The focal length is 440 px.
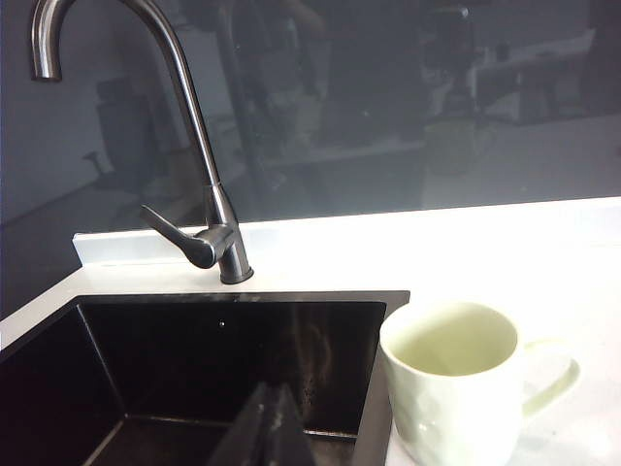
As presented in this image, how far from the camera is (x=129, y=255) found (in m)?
0.757

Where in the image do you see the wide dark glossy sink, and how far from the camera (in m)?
(194, 378), 0.607 m

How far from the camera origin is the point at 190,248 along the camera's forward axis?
1.788ft

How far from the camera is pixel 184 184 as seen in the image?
0.686 metres

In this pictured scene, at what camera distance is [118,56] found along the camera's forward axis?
0.627 m

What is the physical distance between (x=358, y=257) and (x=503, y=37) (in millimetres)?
323

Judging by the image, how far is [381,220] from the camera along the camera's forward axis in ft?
1.996

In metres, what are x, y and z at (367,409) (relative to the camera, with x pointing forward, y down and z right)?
(0.362, 0.145, 0.042)

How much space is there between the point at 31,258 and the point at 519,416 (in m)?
0.857

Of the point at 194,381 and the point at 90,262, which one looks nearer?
the point at 194,381

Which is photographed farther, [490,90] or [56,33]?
[490,90]

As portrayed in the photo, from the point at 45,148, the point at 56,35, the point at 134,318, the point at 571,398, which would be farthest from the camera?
the point at 45,148

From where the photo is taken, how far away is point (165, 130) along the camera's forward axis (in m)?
0.656

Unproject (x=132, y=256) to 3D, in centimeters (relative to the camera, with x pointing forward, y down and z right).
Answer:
(75.6, 4.3, -31.3)

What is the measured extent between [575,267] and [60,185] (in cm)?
77.2

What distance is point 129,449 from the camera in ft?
2.038

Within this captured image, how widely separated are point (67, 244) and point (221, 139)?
378 millimetres

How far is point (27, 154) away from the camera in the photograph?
73.5 cm
